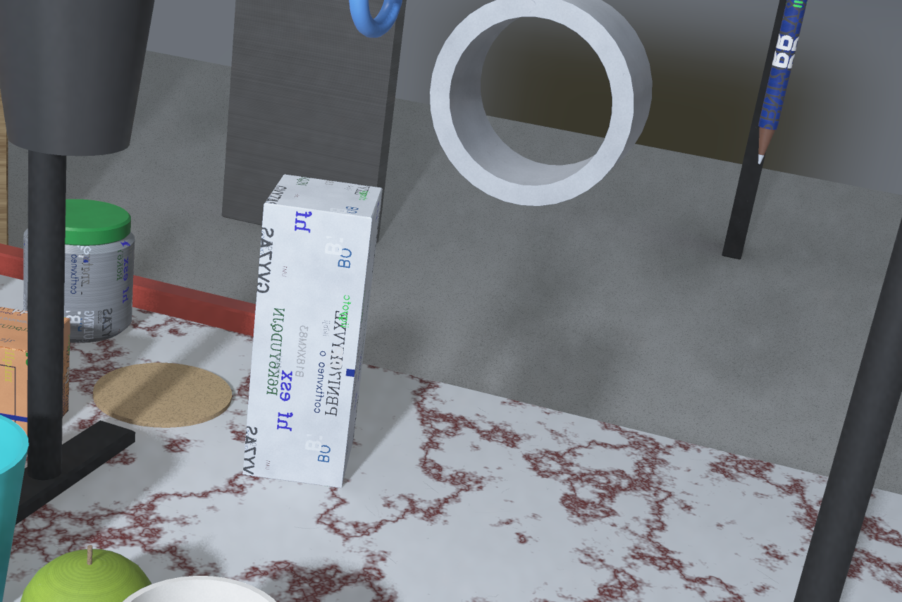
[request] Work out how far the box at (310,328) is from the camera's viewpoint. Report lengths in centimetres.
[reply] 77 cm
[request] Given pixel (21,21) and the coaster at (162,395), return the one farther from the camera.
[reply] the coaster at (162,395)
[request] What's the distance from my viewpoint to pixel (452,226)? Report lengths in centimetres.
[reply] 358 cm
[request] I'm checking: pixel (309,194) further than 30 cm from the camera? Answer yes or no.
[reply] yes
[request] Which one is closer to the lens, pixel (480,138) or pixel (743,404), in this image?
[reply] pixel (480,138)
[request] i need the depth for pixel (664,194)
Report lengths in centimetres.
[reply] 428 cm
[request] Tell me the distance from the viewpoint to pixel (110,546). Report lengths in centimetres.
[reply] 72 cm
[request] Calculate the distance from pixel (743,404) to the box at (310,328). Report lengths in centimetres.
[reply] 201 cm
